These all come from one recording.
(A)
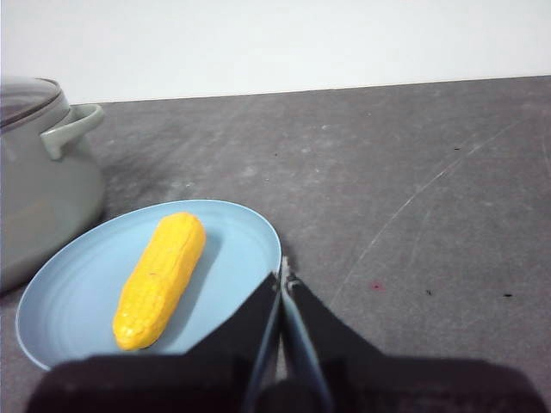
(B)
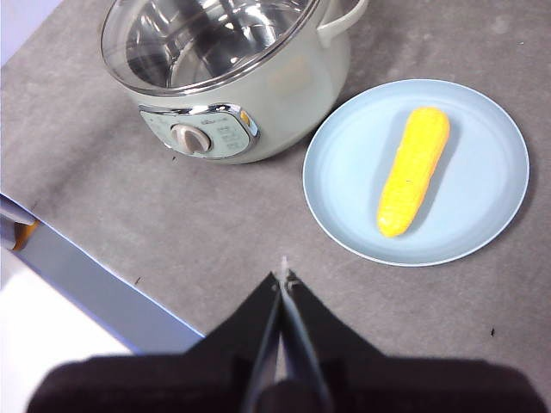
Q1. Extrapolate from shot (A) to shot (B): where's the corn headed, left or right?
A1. right

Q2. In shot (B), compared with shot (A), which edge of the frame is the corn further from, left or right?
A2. left

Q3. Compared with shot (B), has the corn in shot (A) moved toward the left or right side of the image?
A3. left

